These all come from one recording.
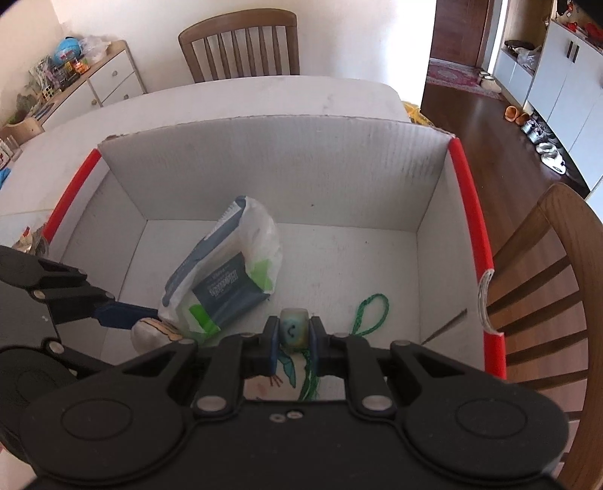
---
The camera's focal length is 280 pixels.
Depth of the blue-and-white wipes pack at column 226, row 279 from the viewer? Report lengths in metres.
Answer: About 0.181 m.
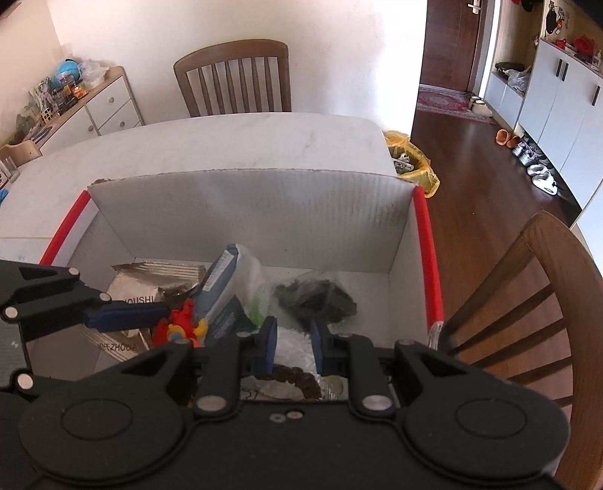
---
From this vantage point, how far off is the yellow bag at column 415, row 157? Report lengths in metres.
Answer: 1.079 m, roughly.
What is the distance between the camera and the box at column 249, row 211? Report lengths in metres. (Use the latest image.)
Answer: 0.210 m or so.
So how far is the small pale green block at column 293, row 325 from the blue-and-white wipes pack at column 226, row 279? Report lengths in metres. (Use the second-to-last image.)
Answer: 0.069 m or so.
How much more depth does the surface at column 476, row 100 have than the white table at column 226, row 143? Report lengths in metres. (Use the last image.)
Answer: I'd say 1.517 m.
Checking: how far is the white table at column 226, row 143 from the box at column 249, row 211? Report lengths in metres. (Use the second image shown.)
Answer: 0.248 m or so.
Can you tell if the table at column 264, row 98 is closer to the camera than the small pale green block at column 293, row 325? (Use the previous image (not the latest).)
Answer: nope
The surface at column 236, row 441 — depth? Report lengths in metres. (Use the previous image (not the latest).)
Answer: It's about 0.045 m away.
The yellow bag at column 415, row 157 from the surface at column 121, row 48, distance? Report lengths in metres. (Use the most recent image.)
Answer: About 1.418 m apart.
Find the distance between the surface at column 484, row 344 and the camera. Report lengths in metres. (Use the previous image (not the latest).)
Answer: I'd say 0.093 m.
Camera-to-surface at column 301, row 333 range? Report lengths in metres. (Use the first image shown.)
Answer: 0.131 m or so.
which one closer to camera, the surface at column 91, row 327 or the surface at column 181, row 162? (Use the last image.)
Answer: The surface at column 91, row 327 is closest.
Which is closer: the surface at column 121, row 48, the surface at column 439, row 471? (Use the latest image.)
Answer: The surface at column 439, row 471 is in front.
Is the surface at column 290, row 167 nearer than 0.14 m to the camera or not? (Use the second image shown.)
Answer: nope
